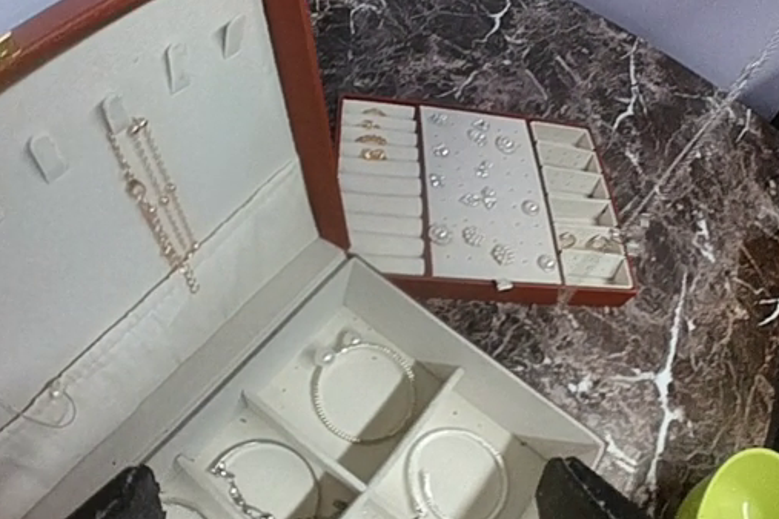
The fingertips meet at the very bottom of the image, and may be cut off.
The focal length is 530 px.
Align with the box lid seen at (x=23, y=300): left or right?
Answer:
left
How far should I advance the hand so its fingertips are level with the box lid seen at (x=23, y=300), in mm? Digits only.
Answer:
67
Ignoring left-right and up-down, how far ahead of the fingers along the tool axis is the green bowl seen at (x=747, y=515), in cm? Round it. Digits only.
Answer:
8
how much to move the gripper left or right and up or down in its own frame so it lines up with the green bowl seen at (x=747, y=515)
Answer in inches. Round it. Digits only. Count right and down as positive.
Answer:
11, 8
